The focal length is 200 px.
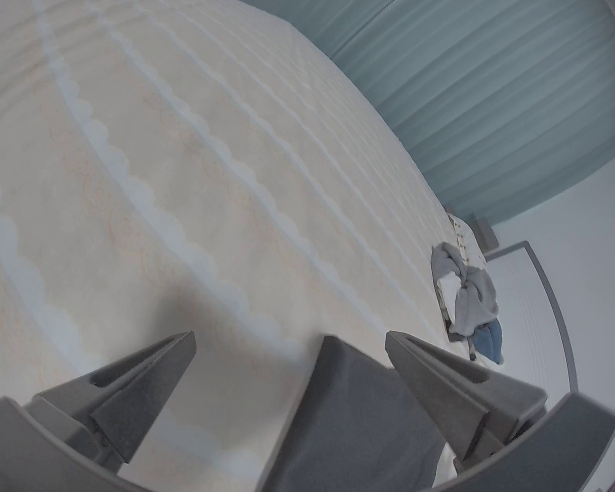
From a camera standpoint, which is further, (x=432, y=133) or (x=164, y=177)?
(x=432, y=133)

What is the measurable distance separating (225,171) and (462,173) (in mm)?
1632

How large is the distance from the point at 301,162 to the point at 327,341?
177 millimetres

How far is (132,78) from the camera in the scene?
3.99 inches

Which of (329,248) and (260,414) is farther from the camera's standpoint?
(329,248)

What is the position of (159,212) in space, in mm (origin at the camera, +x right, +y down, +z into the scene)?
(-84, -19, 98)

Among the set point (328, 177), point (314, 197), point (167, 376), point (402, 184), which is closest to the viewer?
point (167, 376)

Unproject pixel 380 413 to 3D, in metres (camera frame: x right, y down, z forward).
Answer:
(0.063, 0.138, 0.138)

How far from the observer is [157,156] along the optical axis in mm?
106

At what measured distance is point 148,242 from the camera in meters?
0.090

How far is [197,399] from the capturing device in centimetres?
7.9

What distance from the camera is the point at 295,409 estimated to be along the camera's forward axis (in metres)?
0.112

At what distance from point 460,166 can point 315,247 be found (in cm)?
155.0

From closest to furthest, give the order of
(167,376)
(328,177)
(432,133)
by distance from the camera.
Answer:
(167,376)
(328,177)
(432,133)

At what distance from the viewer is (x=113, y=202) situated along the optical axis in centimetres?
8.1

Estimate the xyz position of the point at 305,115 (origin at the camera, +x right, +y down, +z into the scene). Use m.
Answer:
(0.000, -0.196, 0.273)

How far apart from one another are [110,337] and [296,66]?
0.549 meters

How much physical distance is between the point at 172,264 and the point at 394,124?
4.859 ft

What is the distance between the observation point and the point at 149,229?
9.2cm

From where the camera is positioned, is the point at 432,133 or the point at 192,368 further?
the point at 432,133

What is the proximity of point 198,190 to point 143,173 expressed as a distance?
0.037 metres

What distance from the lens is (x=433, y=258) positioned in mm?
449

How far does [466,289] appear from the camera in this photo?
0.375m
